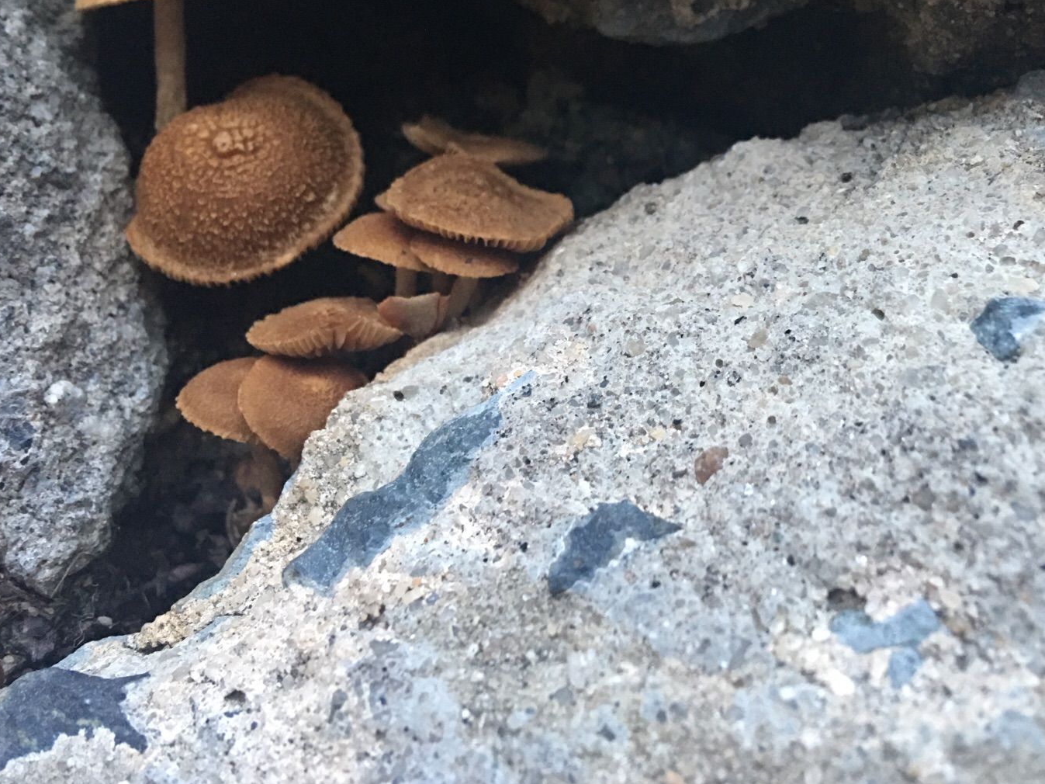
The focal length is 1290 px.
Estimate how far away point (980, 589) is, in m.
0.09
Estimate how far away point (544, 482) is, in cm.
10.2
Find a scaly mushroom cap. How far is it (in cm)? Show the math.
Location: (246, 182)
Edge pixels: (131, 248), (348, 120)
Size in pixels = sqrt((348 - 131)^2 + (248 - 120)^2) = 252 px
Actual size ≈ 2.6 cm
Distance from the camera = focal length * actual size / size in pixels = 1290 * 2.6 / 252 = 13.3 cm
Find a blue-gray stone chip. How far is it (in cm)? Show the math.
Location: (398, 496)
Edge pixels: (289, 583), (528, 381)
Size in pixels = sqrt((528 - 289)^2 + (583 - 381)^2) = 313 px
Actual size ≈ 2.5 cm
Distance from the camera = focal length * actual size / size in pixels = 1290 * 2.5 / 313 = 10.3 cm
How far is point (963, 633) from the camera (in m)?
0.09
